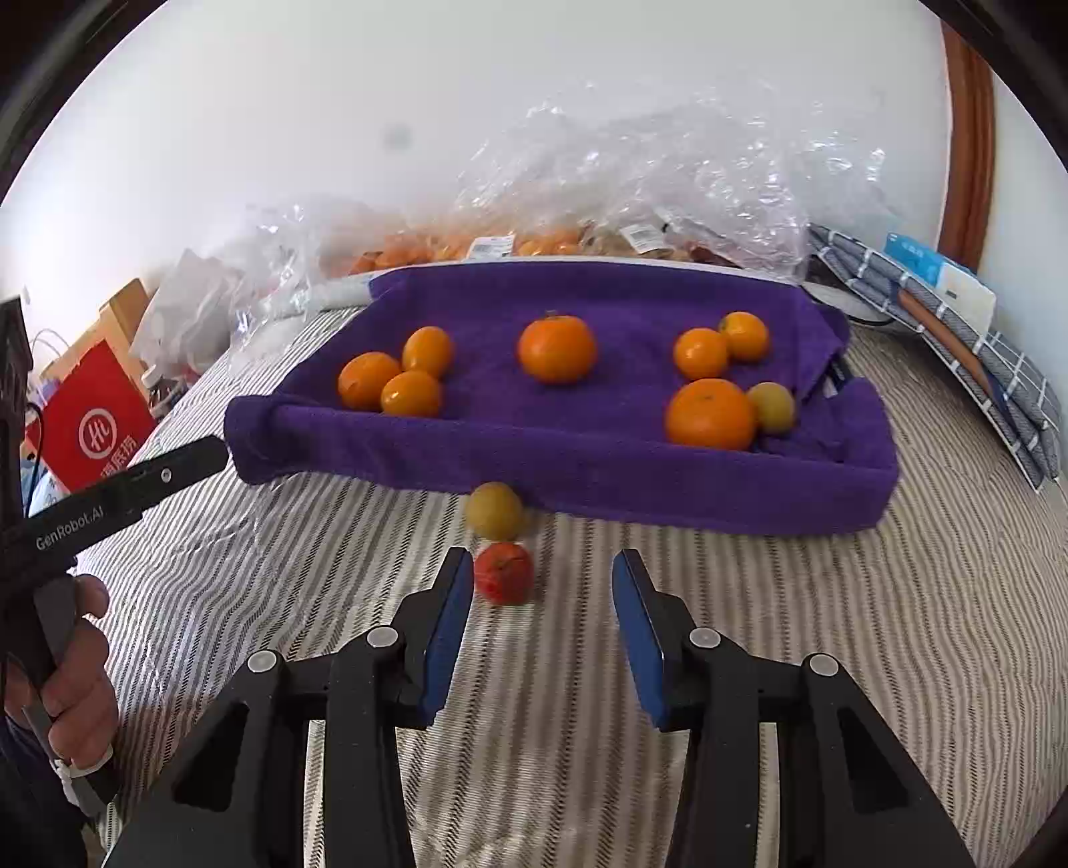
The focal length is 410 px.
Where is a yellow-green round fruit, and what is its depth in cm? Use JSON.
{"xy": [494, 507], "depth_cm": 16.0}
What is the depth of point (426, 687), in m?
0.066
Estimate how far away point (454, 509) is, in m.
0.185
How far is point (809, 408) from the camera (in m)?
0.193
